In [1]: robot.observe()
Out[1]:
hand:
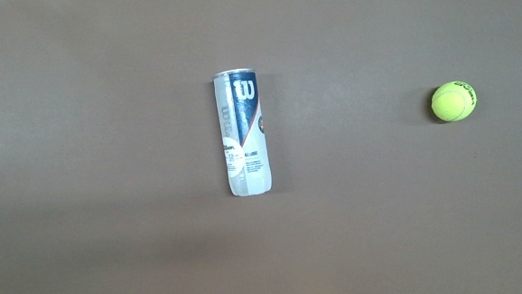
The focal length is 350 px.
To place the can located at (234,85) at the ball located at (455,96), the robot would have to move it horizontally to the right in the image.
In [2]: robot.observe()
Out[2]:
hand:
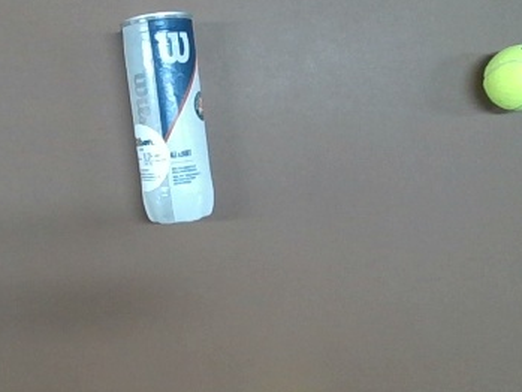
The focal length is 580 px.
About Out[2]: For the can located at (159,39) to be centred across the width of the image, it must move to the right.
